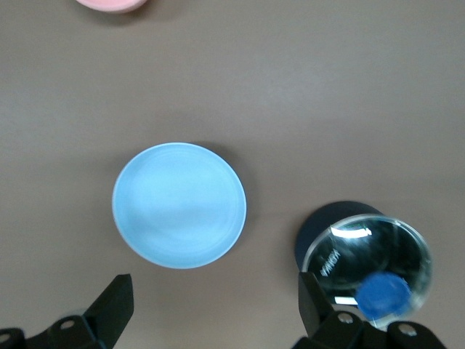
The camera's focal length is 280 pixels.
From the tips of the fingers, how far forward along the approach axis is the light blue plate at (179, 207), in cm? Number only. 27.4
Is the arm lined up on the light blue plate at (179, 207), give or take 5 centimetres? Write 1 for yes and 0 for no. 0
